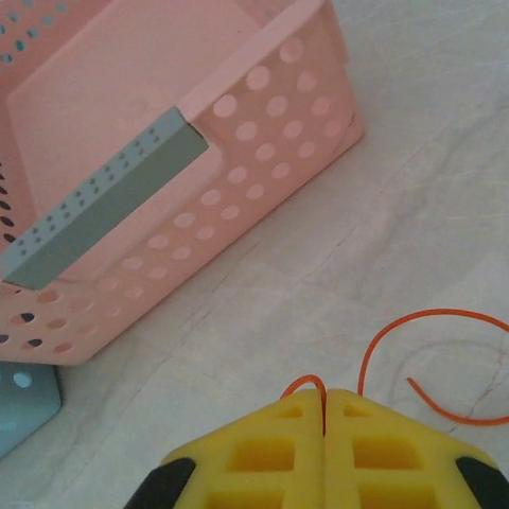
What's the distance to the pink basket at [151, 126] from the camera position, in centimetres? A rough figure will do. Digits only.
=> 13
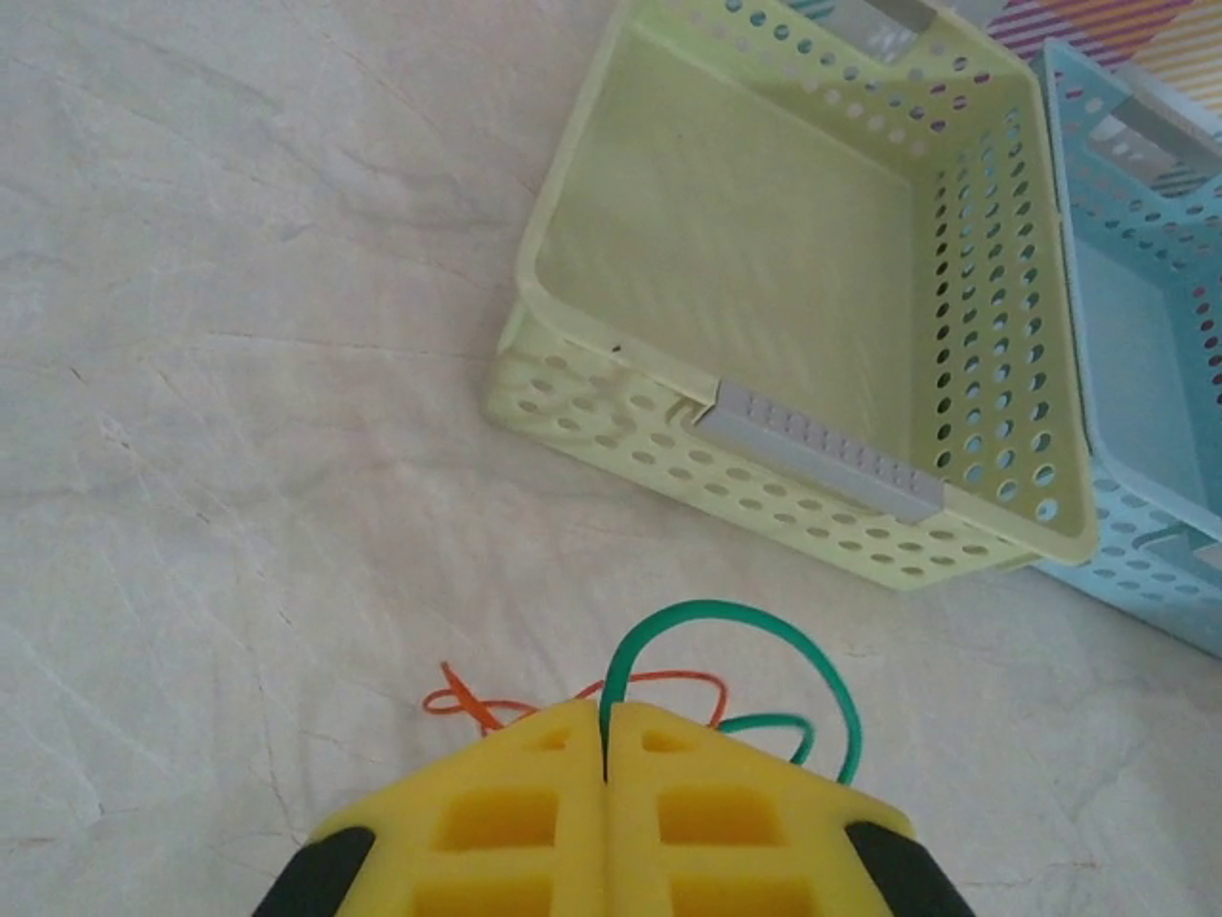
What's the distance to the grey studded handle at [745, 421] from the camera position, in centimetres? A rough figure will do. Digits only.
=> 21
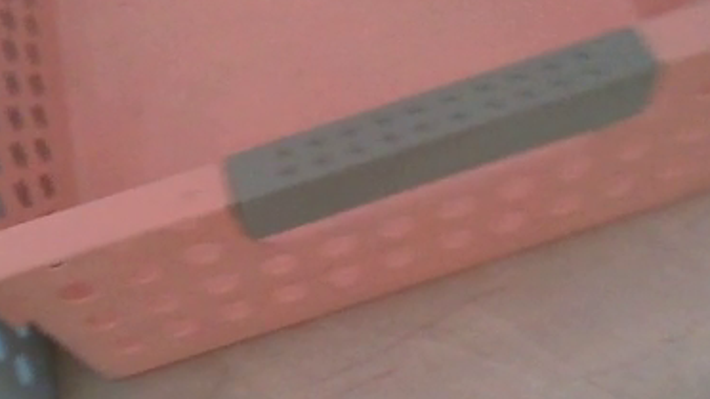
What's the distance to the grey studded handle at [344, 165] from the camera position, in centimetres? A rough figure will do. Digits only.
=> 13
